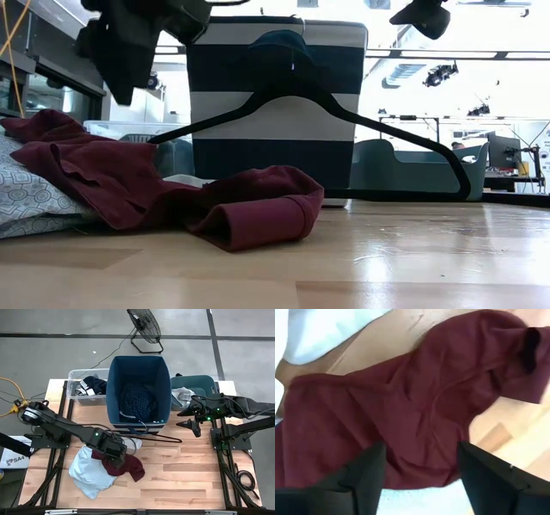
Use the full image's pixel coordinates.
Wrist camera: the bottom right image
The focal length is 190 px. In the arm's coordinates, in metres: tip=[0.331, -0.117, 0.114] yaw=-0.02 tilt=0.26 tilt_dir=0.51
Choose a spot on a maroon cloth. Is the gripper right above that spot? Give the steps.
Maroon cloth: pixel (407, 410)
Going straight down, the gripper lands at: (401, 426)
Error right in the picture ≈ 0.007 m
Error up in the picture ≈ 0.013 m
Picture right, in the arm's axes = (cos(yaw), sin(yaw)) = (cos(-0.02), sin(-0.02)) = (1.000, -0.020)
Picture up, in the arm's axes = (-sin(yaw), cos(yaw)) = (0.020, 1.000)
Move = error right × picture right + error up × picture up = 0.007 × (1.000, -0.020) + 0.013 × (0.020, 1.000) = (0.007, 0.013) m
Target = tip + move = (0.331, -0.117) + (0.007, 0.013) = (0.338, -0.104) m
Length of the move = √(0.007² + 0.013²) = 0.015 m
Lined up (within 0.02 m)? 0.015 < 0.02, so yes
